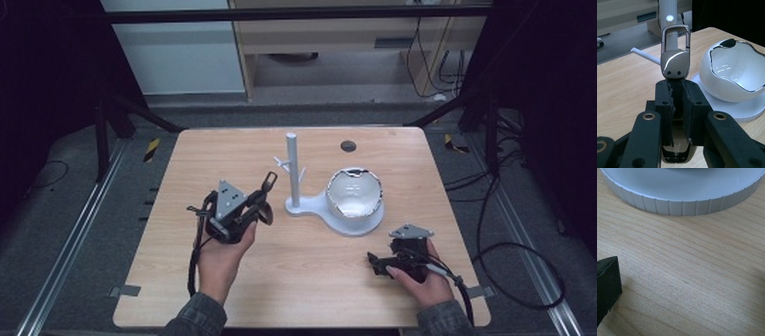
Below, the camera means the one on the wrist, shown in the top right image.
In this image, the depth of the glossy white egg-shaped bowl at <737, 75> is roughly 37 cm.
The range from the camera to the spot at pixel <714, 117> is 7 cm.
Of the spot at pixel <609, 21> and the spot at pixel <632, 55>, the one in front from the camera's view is the spot at pixel <632, 55>.
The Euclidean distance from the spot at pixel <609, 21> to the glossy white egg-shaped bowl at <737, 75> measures 128 cm.
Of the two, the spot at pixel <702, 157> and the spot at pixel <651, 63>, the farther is the spot at pixel <651, 63>.
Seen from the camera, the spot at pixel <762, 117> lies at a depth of 32 cm.
